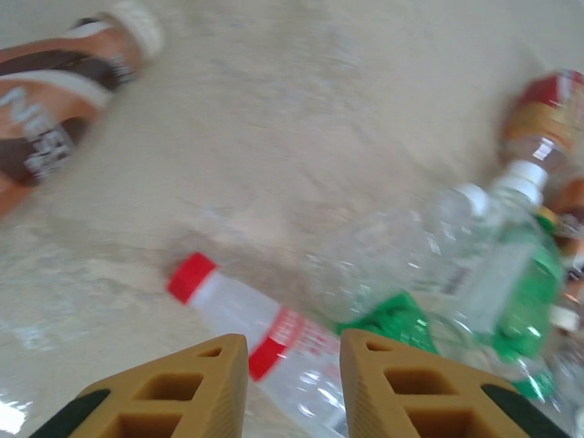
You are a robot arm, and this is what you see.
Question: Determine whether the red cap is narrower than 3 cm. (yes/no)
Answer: yes

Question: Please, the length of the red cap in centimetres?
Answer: about 2.8 cm

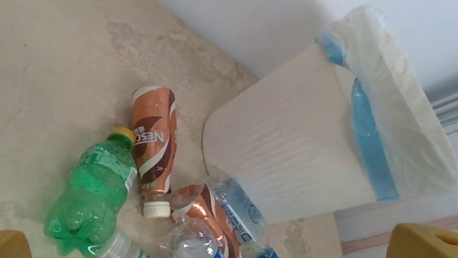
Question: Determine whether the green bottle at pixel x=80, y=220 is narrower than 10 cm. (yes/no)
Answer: yes

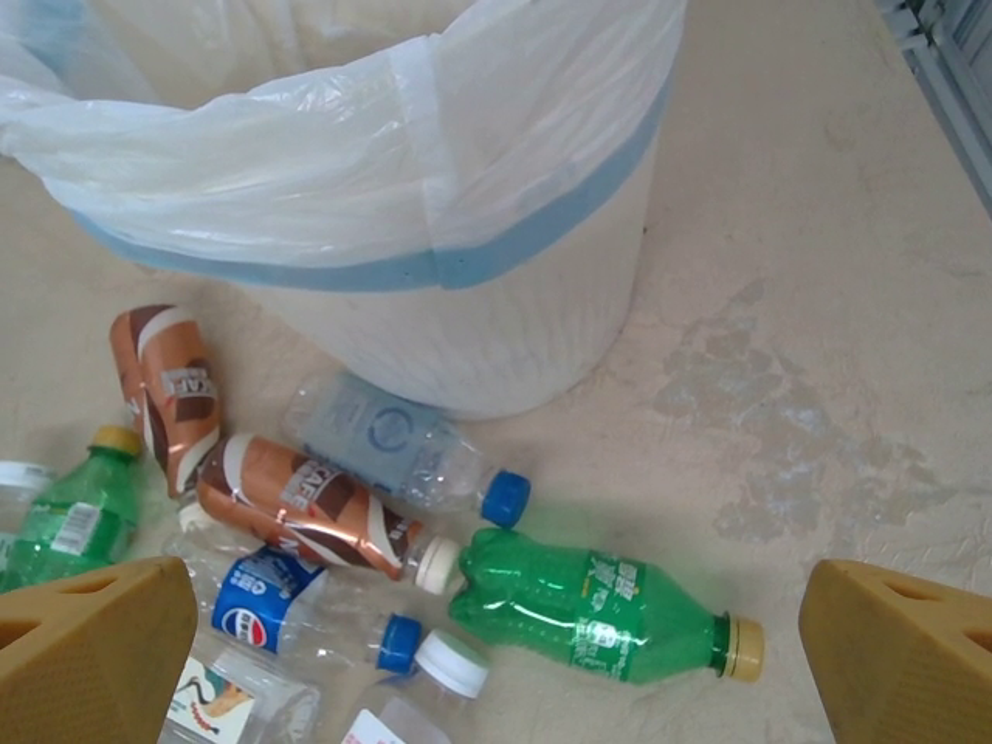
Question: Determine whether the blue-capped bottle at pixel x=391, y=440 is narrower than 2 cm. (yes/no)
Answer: no

